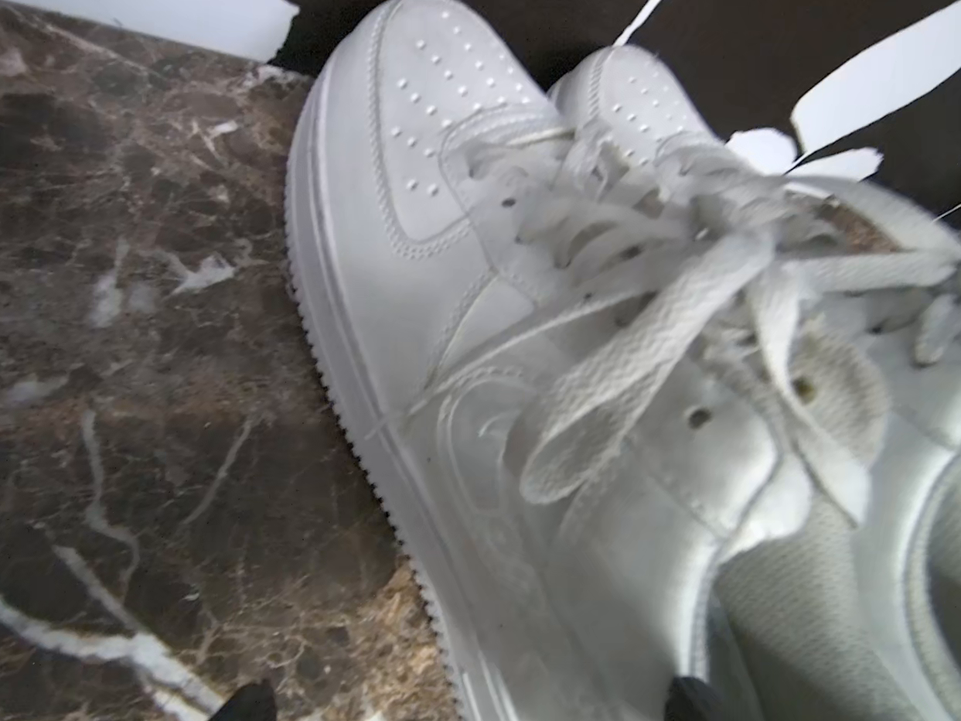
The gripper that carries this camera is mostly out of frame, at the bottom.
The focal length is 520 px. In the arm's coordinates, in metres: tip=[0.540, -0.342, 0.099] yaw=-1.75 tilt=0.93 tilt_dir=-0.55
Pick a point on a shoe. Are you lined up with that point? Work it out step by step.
Shoe: pixel (890, 638)
Going straight down, the gripper lands at: (357, 672)
Gap right in the picture ≈ 0.092 m
Gap up in the picture ≈ 0.009 m
Picture right, in the arm's axes = (cos(yaw), sin(yaw)) = (cos(-1.75), sin(-1.75)) = (-0.178, -0.984)
Picture up, in the arm's axes = (-sin(yaw), cos(yaw)) = (0.984, -0.178)
Move = gap right × picture right + gap up × picture up = 0.092 × (-0.178, -0.984) + 0.009 × (0.984, -0.178) = (-0.008, -0.092) m
Goal = tip + move = (0.540, -0.342) + (-0.008, -0.092) = (0.532, -0.434) m
Distance to move = √((-0.008)² + (-0.092)²) = 0.092 m
Lined up (within 0.02 m)? 0.092 ≥ 0.02, so no
